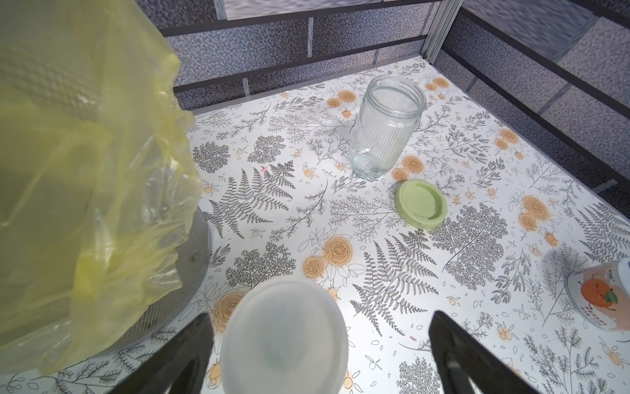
Prompt: Which direction, left or right, in the camera's frame, would you tell someone to slide the wide jar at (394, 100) so it sits level with the gripper side to side?
Response: Left.

Prompt: Assuming grippers parked at each side edge of the image and the closer one picks things up, will the right gripper pick up the green lid?
Response: Yes.

Prompt: To keep a napkin apart from the green lid, which side of the photo, right or left, should it be placed on?
Response: Left.

